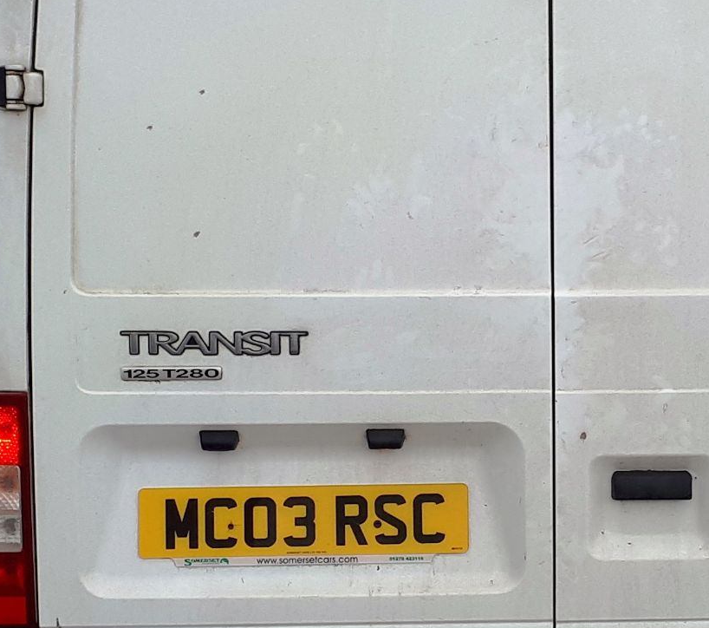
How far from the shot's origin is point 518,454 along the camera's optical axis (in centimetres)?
332

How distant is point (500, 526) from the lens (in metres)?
3.36

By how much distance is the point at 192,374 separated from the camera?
332 cm

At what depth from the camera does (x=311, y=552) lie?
3380 millimetres

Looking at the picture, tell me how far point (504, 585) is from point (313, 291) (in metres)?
0.63

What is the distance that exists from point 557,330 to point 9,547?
3.43ft

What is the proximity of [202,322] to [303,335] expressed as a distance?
0.18 meters

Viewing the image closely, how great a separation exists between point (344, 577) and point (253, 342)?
1.49 feet

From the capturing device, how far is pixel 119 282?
3334 mm

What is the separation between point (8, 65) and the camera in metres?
3.33

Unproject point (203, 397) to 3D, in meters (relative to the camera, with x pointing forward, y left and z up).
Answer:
(3.33, 0.26, -0.15)

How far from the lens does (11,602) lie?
3417 mm

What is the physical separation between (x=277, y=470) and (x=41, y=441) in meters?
0.42

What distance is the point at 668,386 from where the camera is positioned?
10.8 feet

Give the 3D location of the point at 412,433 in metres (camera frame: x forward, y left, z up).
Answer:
(3.34, -0.10, -0.21)

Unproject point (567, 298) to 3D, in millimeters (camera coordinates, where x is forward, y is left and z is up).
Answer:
(3279, -372, 27)

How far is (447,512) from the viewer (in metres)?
3.37
